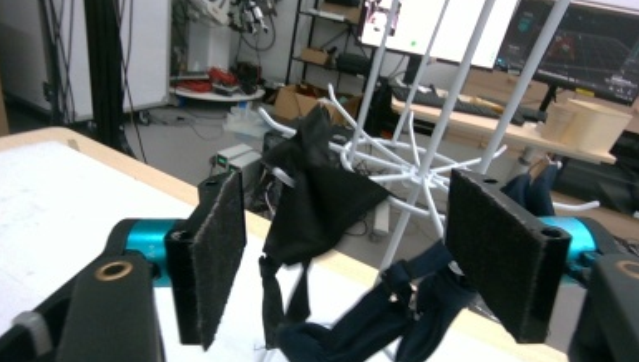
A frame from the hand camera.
Next: the spot at pixel (360, 308) or the spot at pixel (458, 203), which is closer to the camera? Answer: the spot at pixel (458, 203)
Is the distance from the camera to the spot at pixel (244, 103) greater than the distance to the spot at pixel (183, 215)? Return a boolean. Answer: true
Quick one: depth of the spot at pixel (195, 12)? Answer: 2.670m
Does the spot at pixel (548, 130) or the spot at pixel (5, 140) sit farther from the camera? Answer: the spot at pixel (548, 130)
Straight-line distance, the spot at pixel (548, 130) to the spot at pixel (458, 203)? Answer: 1.475m
